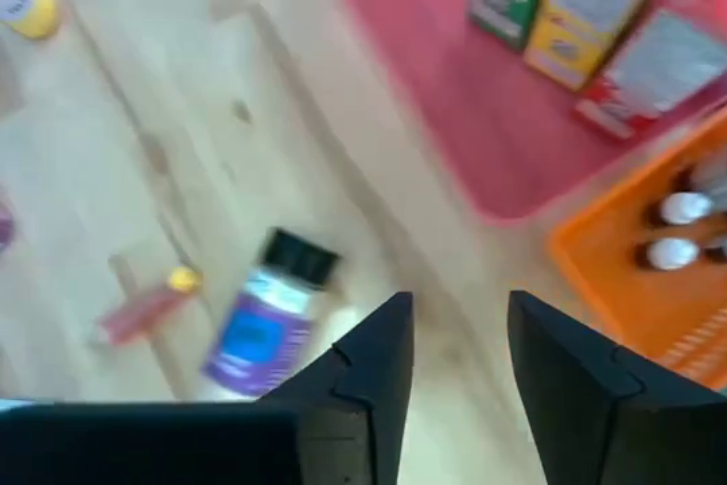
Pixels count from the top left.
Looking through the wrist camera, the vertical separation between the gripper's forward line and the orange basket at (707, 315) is 8 cm down.
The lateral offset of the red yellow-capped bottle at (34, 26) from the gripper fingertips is 28 cm to the left.
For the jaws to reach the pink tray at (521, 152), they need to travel 5 cm to the right, 1 cm up and 20 cm forward.
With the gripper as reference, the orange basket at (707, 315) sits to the right.
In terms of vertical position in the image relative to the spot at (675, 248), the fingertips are further down.
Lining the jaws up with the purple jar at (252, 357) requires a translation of 11 cm to the left and 9 cm down.
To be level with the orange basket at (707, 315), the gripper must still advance 14 cm.
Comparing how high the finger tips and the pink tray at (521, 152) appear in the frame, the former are lower.
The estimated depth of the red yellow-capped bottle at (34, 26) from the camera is 30 cm.
